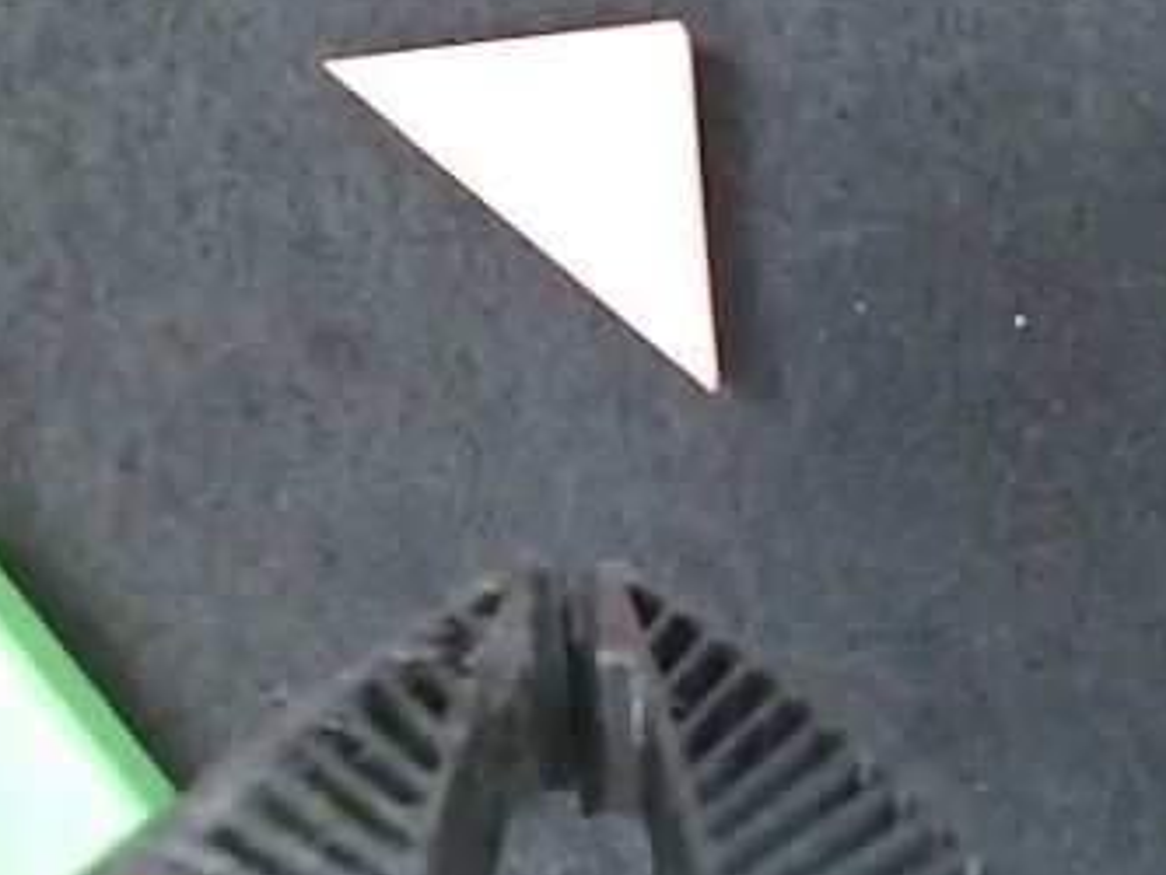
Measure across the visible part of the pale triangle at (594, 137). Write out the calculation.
True size ≈ 2.7 cm
Endpoints: (518, 229), (687, 28)
Size in the image = √((687 − 518)² + (229 − 28)²) = 263 px
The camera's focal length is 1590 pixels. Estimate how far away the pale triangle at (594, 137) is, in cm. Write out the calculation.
Depth = focal length × true size ÷ size in the image = 1590 × 2.7 ÷ 263 = 16.3 cm
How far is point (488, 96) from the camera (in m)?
0.16
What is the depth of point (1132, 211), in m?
0.16
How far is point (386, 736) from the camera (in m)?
0.11
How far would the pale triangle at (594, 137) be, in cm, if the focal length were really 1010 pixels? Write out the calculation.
Depth = focal length × true size ÷ size in the image = 1010 × 2.7 ÷ 263 = 10.4 cm
